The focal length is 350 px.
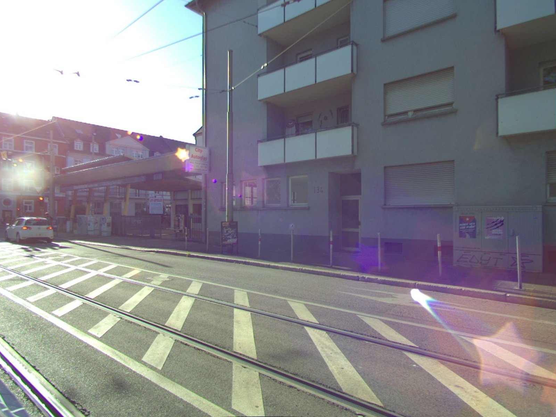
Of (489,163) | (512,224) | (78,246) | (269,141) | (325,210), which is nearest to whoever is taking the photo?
(512,224)

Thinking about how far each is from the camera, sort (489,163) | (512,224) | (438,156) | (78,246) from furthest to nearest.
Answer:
1. (78,246)
2. (438,156)
3. (489,163)
4. (512,224)

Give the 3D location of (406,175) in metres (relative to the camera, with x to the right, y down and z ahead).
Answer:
(4.23, -1.06, 11.58)

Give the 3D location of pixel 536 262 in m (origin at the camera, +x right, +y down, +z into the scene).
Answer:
(6.45, 1.32, 8.93)

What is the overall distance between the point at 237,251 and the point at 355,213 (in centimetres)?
506

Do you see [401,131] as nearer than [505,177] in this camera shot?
No

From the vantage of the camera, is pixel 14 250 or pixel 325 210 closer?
pixel 325 210

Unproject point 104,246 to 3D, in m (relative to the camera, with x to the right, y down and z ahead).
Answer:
(-9.45, 2.04, 18.56)

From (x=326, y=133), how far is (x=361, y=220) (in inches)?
138

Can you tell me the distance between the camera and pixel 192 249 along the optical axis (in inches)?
608

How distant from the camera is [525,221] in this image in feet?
29.8

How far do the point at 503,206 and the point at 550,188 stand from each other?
123 centimetres

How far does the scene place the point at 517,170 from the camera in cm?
964

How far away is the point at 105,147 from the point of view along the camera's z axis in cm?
6917

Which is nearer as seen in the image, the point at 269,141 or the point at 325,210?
the point at 325,210

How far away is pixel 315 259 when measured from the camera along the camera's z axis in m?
11.6

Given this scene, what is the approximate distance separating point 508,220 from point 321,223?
604cm

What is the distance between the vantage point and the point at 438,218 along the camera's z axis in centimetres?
1087

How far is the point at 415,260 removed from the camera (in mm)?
11086

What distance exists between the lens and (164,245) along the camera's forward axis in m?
17.6

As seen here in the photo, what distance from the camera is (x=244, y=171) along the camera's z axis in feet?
52.9

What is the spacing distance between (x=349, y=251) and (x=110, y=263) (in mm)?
8543

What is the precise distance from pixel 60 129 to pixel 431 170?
7340 cm
